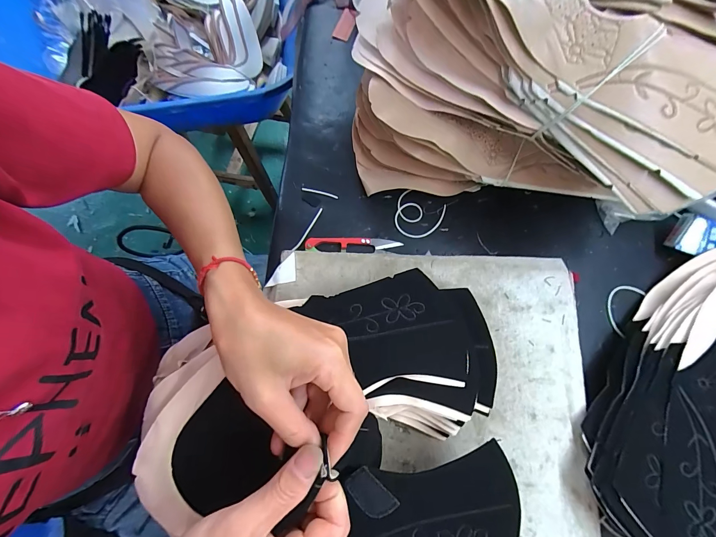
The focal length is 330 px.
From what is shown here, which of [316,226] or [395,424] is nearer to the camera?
[395,424]

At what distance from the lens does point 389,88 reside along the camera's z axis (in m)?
0.302

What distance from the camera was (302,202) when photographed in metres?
0.368

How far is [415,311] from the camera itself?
27.8 cm

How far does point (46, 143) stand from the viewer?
0.203m

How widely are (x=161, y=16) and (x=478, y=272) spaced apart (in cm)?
86.9

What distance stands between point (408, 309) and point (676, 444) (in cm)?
25.1

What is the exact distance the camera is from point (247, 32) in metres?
0.664

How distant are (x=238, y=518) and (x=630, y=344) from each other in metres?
0.367

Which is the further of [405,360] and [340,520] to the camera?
[405,360]

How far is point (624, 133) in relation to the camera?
0.237 metres

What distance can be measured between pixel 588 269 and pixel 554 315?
8.8 cm

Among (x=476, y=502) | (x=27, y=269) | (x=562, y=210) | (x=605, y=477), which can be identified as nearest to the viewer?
(x=27, y=269)

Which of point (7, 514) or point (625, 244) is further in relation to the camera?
point (625, 244)

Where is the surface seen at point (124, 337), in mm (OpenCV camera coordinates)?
(-227, 67, 321)

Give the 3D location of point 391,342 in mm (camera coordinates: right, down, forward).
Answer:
(27, 59, 263)

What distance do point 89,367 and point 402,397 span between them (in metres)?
0.229

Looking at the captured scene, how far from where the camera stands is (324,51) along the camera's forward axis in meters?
0.412

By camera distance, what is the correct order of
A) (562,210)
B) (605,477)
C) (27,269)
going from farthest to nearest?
(562,210), (605,477), (27,269)

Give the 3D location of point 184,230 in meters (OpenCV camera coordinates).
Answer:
(-0.137, -0.030, 0.260)

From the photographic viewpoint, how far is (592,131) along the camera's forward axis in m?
0.243

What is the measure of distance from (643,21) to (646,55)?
0.026 m

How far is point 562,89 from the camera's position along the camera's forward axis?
0.238 meters
